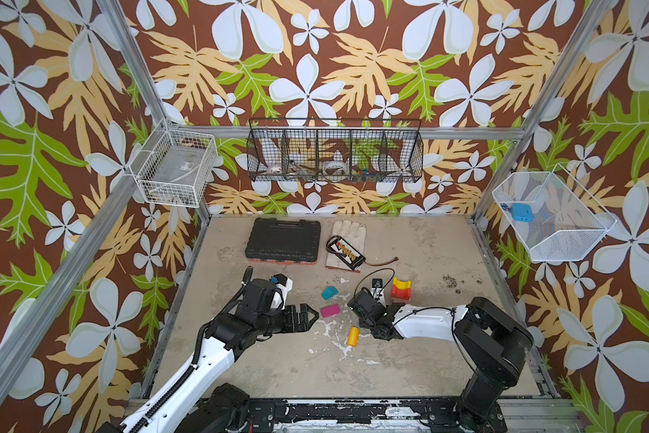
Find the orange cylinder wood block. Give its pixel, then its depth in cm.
(352, 338), 88.1 cm
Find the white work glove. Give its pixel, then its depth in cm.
(353, 233), 115.1 cm
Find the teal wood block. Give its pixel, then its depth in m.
(327, 293), 0.977 m
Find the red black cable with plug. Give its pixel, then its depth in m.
(396, 258), 1.084 m
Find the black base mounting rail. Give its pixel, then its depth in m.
(407, 415), 0.765 m
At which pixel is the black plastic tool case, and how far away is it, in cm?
(269, 240), 109.4 cm
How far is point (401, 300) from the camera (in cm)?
95.9
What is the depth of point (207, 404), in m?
0.610
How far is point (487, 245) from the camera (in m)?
1.193
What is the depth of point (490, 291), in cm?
100.6
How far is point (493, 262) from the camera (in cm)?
113.7
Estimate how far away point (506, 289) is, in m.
1.063
